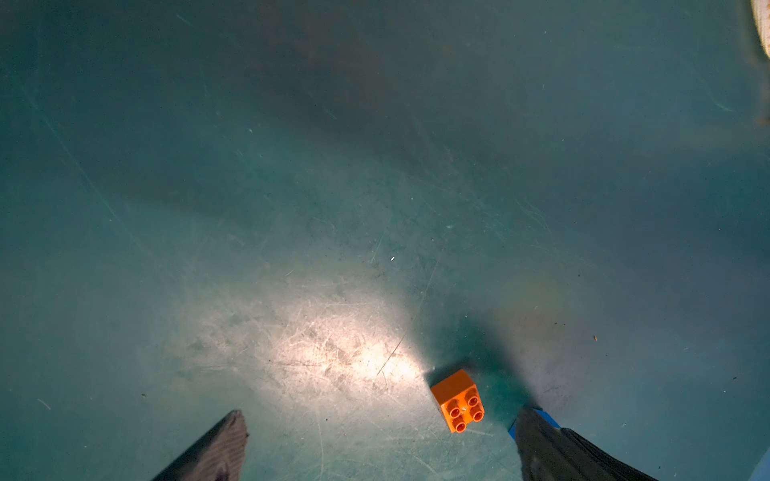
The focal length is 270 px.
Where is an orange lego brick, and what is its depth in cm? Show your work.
Position in the image: (455, 393)
Endpoints: (448, 377), (470, 422)
Span in pixels = sqrt((470 - 448)^2 + (422 - 377)^2) = 50 px
Real span ≈ 3.9 cm
Distance = focal length * real span / span in pixels = 270 * 3.9 / 50 = 21.1 cm
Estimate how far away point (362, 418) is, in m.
0.213
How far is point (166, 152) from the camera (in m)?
0.135
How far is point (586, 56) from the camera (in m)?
0.178
